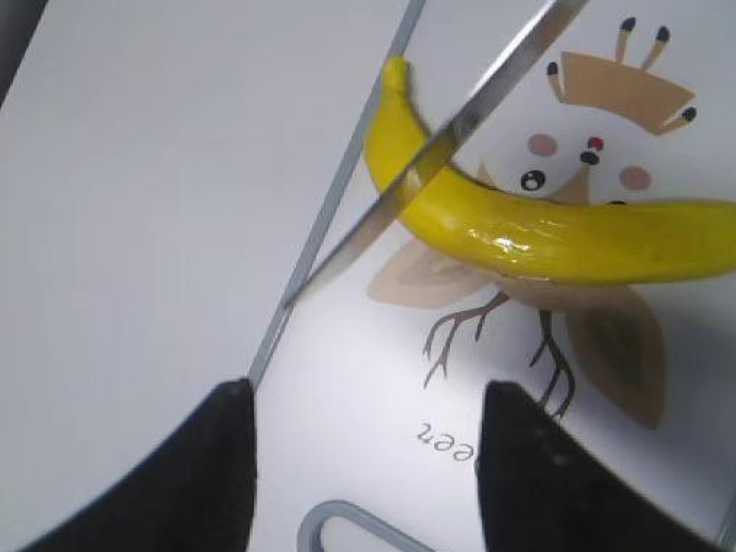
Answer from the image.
Which is nearer to the camera, would you say: the surface at (141, 221) or the surface at (579, 34)?
A. the surface at (141, 221)
B. the surface at (579, 34)
B.
